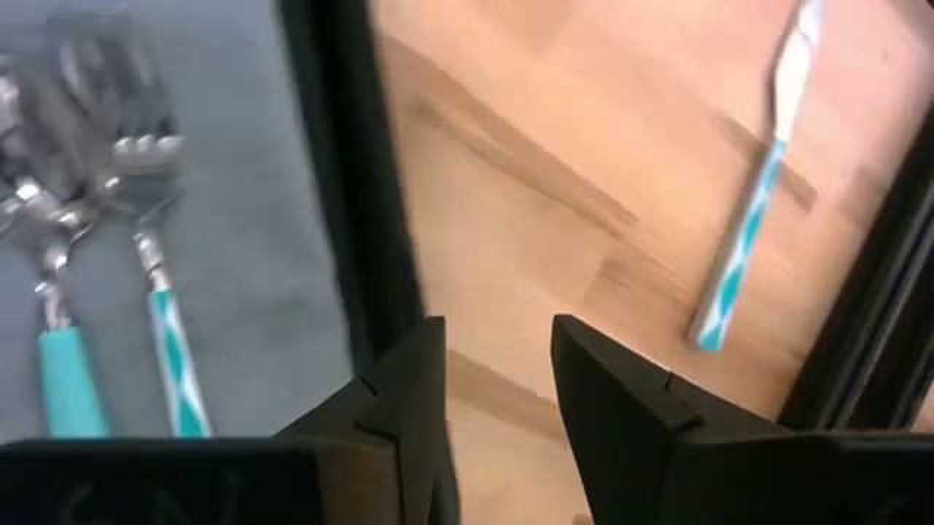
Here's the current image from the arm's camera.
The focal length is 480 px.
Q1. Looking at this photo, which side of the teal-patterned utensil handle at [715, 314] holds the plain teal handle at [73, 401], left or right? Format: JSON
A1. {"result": "left"}

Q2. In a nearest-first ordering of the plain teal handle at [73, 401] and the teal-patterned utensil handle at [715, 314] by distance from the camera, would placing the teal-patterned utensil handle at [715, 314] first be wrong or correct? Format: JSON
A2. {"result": "wrong"}

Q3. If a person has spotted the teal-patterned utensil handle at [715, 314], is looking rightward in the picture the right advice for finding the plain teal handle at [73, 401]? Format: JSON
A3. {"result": "no"}

